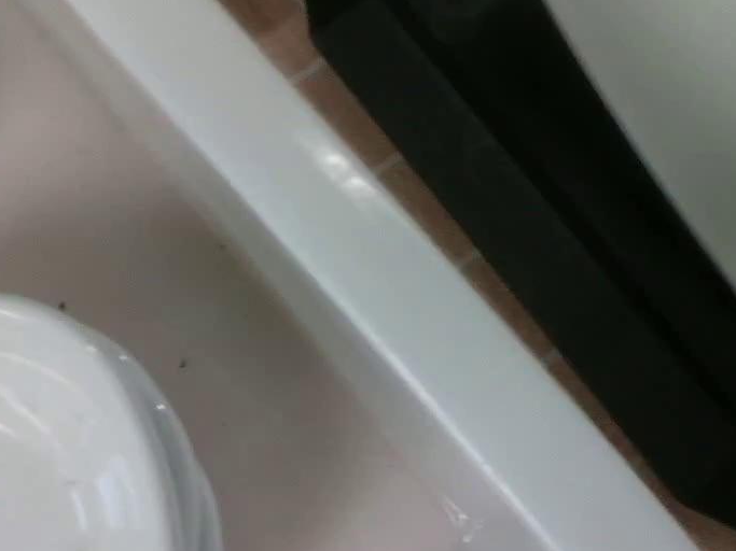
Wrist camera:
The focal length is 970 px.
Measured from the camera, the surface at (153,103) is 17cm away.
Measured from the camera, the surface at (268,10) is 31cm away.
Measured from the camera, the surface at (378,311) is 16cm away.
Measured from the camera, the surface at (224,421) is 30cm away.
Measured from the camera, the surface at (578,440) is 15cm away.
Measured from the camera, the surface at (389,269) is 16cm away.
